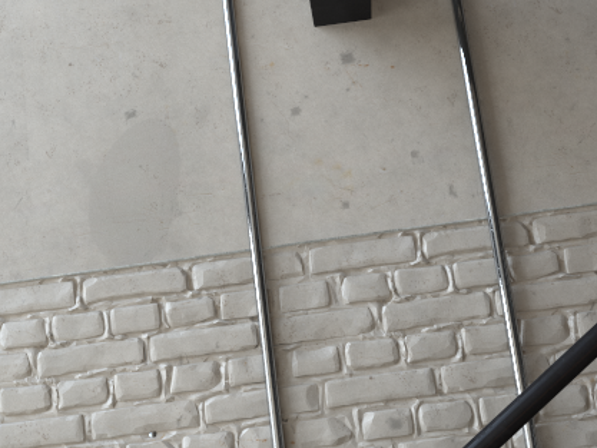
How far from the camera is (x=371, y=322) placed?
120 inches

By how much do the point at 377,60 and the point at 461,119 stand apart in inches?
10.0

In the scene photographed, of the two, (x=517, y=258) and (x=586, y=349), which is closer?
(x=586, y=349)

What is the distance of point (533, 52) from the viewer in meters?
3.11

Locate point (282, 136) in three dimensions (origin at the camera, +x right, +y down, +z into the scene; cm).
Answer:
(-4, -21, 312)

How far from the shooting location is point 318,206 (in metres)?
3.09

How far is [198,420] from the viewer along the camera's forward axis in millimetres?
3057

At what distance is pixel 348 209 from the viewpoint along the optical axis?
10.1 feet

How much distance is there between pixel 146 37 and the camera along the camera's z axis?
125 inches

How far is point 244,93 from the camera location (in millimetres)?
3126

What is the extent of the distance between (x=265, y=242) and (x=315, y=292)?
6.6 inches

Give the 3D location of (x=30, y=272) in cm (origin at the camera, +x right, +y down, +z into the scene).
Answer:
(-64, 11, 312)

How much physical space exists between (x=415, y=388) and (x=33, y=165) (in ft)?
3.50

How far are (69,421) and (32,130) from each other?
0.70 m

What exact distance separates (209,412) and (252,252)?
14.9 inches

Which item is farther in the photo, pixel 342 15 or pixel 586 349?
pixel 342 15

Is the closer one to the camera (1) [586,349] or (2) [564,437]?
(1) [586,349]

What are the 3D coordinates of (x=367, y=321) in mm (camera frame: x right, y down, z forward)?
(162, 224, 3054)

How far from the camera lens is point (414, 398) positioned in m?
3.04

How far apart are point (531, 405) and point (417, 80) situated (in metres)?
1.20

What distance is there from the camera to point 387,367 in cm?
305
